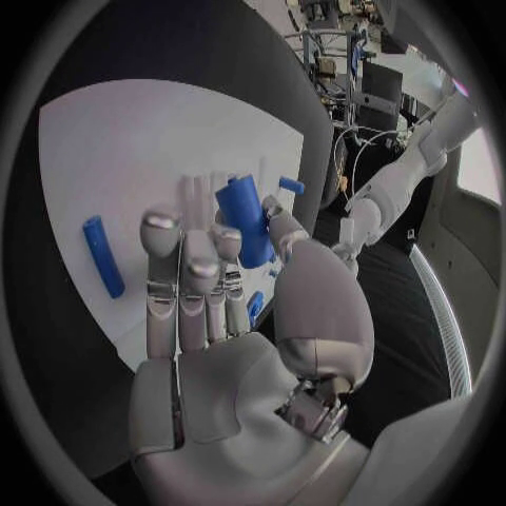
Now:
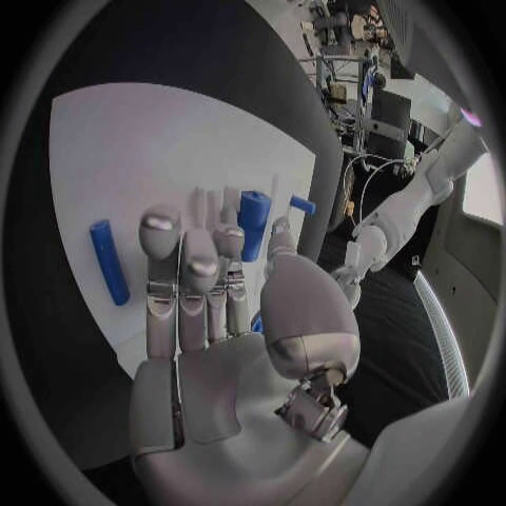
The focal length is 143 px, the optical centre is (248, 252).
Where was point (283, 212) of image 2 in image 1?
[271, 192]
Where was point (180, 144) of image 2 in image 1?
[165, 136]
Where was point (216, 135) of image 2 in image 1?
[200, 123]
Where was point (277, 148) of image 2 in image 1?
[263, 129]
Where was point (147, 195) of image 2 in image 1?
[136, 189]
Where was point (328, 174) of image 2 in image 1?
[318, 152]
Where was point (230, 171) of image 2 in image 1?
[216, 156]
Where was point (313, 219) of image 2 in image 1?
[303, 198]
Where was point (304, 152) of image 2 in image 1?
[291, 132]
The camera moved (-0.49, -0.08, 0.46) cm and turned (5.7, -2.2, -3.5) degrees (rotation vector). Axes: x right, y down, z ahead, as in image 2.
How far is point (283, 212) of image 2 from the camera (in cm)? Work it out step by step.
Same point in image 1: (271, 192)
Lens distortion: too large to triangulate
Depth by eye ≈ 23.9 cm
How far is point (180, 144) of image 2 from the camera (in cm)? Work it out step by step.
Same point in image 1: (165, 136)
Lens distortion: too large to triangulate
Depth by eye ≈ 9.2 cm
